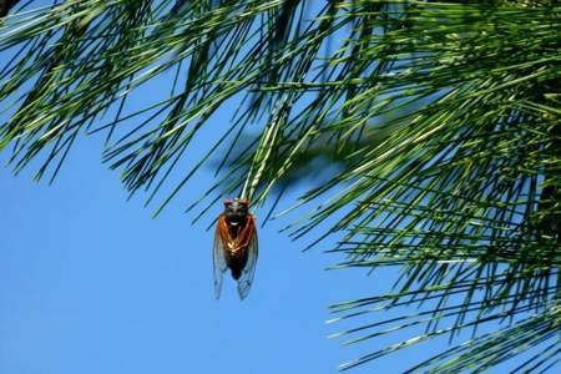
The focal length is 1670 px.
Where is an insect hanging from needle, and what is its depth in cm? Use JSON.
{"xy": [236, 246], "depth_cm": 62.7}
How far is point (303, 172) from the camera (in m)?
0.70
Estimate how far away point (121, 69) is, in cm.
66.2
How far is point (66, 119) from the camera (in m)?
0.66
